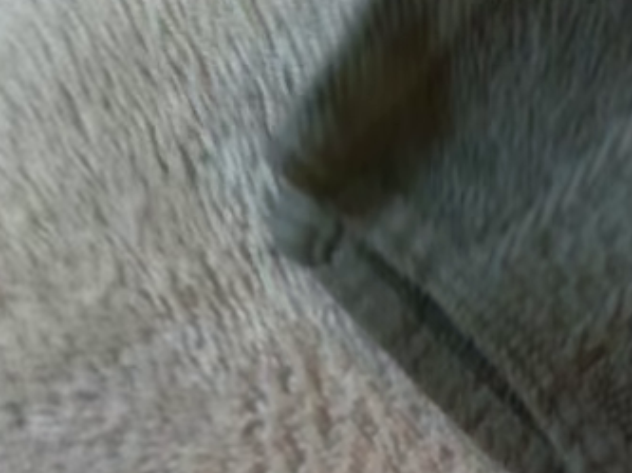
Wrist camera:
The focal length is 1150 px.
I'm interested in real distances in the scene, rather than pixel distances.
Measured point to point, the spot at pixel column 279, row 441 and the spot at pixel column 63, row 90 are seven centimetres apart.
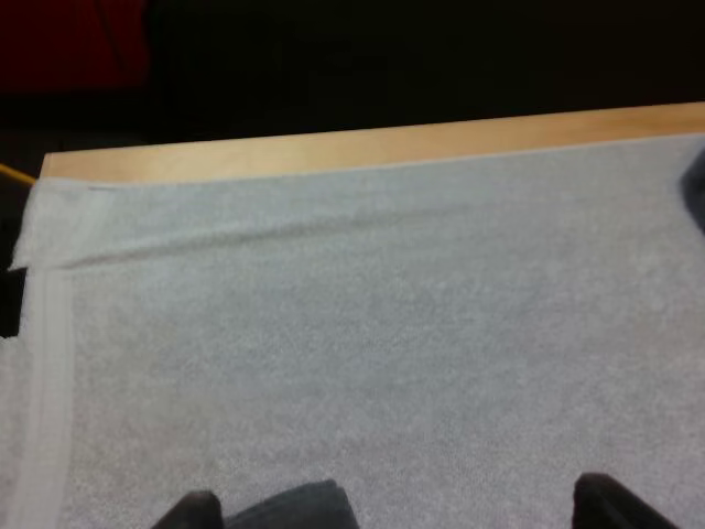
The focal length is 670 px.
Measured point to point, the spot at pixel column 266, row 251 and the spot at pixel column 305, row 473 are fourteen centimetres apart.
